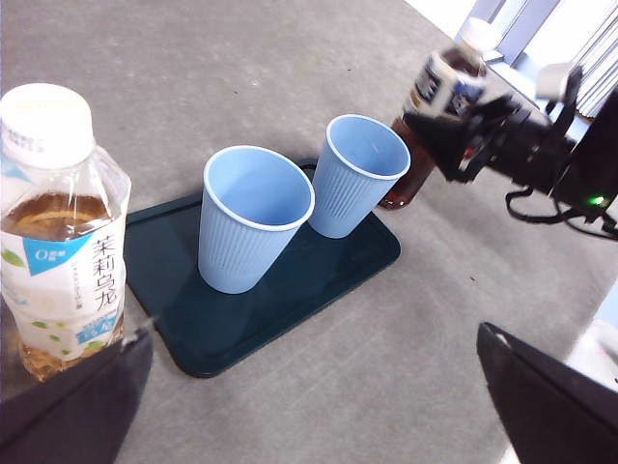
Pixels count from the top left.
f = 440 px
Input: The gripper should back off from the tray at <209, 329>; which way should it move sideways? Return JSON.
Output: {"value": "right"}
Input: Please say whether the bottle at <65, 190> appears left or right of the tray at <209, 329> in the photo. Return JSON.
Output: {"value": "left"}
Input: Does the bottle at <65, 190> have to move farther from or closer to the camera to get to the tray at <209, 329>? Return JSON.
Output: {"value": "farther"}
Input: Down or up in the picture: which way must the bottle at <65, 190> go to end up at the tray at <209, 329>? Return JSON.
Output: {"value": "down"}
